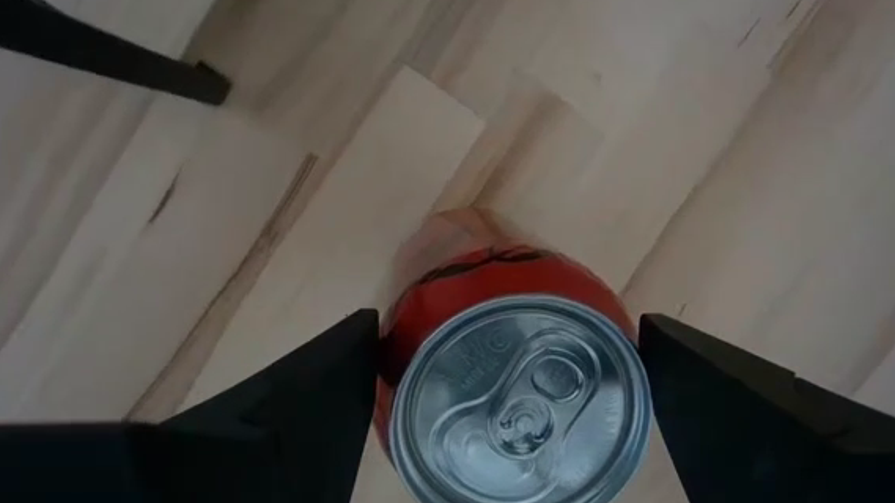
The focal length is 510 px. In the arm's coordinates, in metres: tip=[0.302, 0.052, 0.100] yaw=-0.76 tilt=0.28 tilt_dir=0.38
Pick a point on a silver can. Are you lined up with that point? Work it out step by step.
Silver can: pixel (521, 425)
Where the gripper would land: (523, 340)
Offset right in the image: about -0.004 m
Offset up in the image: about -0.013 m
Image right, in the arm's axes = (cos(yaw), sin(yaw)) = (cos(-0.76), sin(-0.76)) = (0.725, -0.689)
Image up, in the arm's axes = (-sin(yaw), cos(yaw)) = (0.689, 0.725)
Move = offset right * image right + offset up * image up = -0.004 * (0.725, -0.689) + (-0.013) * (0.689, 0.725) = (-0.012, -0.007) m
Goal = tip + move = (0.302, 0.052) + (-0.012, -0.007) = (0.290, 0.045) m
Distance to move = sqrt((-0.012)^2 + (-0.007)^2) = 0.014 m
Lined up (within 0.02 m)? 0.014 < 0.02, so yes
